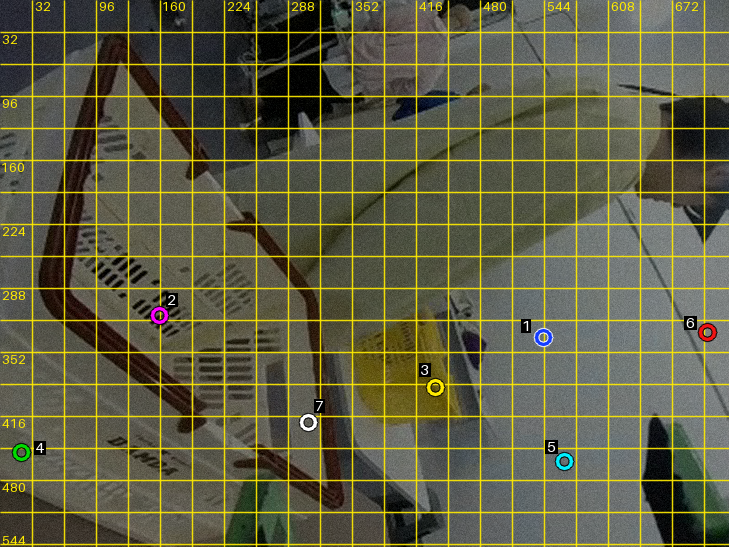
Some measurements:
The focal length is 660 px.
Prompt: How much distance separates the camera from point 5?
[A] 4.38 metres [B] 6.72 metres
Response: A

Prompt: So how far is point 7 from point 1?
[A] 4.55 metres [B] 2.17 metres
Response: A

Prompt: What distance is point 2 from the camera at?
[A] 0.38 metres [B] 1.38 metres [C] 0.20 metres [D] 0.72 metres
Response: D

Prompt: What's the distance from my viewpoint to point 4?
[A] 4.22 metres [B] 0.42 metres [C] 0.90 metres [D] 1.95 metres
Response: B

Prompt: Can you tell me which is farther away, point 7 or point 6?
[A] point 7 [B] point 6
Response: B

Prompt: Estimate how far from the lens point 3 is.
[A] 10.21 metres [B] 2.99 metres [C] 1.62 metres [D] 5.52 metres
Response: C

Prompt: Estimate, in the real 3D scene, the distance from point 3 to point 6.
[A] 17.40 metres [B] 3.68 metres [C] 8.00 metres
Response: B

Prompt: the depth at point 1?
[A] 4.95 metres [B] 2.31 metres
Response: A

